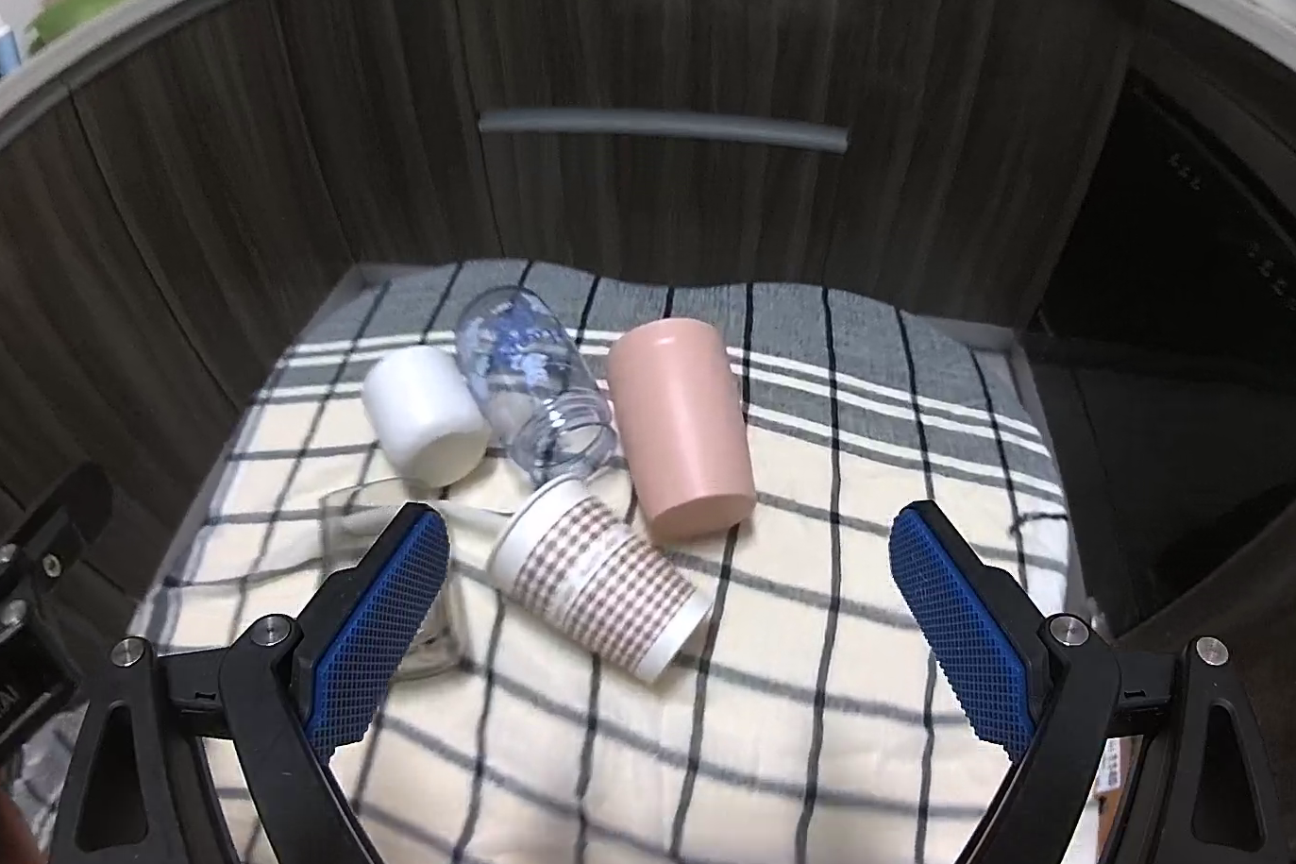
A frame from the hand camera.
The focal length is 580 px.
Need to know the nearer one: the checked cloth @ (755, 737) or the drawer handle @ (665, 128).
The checked cloth is in front.
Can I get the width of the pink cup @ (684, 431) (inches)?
2.7 in or so.
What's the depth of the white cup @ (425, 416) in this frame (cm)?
Approximately 30.5 cm.
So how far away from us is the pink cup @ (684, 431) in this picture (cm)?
I'd estimate 29.8 cm.
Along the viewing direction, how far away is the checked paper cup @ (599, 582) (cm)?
It's roughly 24.1 cm from the lens.
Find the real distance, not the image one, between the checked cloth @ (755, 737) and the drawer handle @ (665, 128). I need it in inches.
Approximately 31.9 in.
